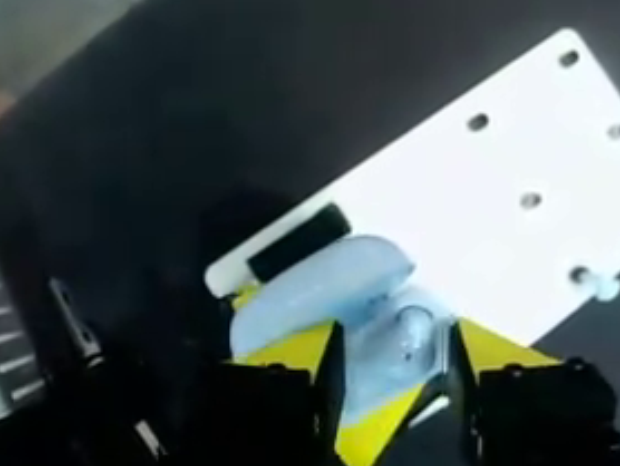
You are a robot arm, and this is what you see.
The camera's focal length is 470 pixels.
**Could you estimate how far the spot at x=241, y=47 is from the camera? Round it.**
29 cm

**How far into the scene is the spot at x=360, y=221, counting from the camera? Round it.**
28 cm

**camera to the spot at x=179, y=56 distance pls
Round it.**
30 cm

